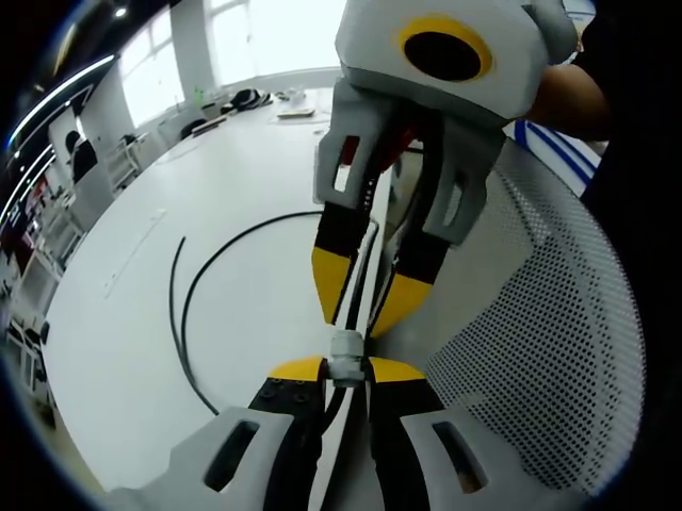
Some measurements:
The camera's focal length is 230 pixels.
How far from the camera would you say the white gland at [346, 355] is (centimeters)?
approximately 10.8 centimeters

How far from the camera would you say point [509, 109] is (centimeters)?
approximately 5.2 centimeters

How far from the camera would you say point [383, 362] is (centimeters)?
approximately 9.8 centimeters

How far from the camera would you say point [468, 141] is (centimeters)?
approximately 8.1 centimeters

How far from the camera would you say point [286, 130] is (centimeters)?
approximately 73.7 centimeters

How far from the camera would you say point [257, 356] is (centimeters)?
approximately 24.7 centimeters

